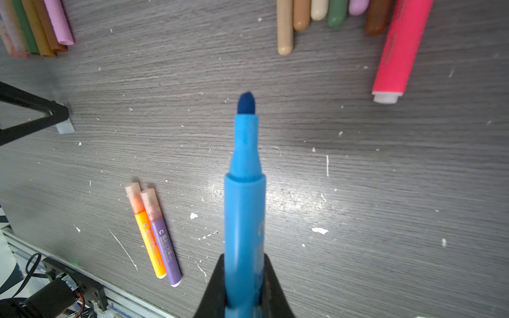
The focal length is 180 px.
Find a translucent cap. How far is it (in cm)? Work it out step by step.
Location: (149, 197)
Endpoints: (146, 189), (156, 220)
Apparent span = √((156 - 146)² + (220 - 189)²) = 33 px
True span ≈ 3.8 cm
Depth = focal length · true span / apparent span = 180 · 3.8 / 33 = 20.7 cm
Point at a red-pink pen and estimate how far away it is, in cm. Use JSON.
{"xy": [411, 11], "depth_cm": 9.3}
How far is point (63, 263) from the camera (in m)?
0.404
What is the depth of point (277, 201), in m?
0.164
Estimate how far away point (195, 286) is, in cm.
24.6
